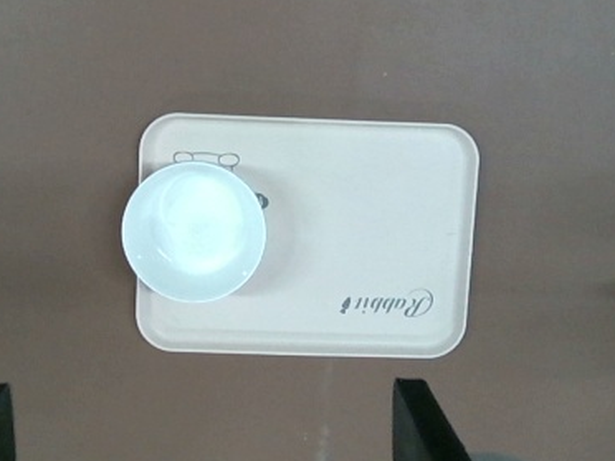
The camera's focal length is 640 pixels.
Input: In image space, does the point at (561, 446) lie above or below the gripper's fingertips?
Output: below
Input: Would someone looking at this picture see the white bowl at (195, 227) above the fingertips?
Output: yes
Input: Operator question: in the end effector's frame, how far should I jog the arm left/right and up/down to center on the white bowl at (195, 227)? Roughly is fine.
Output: left by 35 millimetres, then down by 41 millimetres
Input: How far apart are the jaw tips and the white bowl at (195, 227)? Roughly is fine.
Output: 408 millimetres
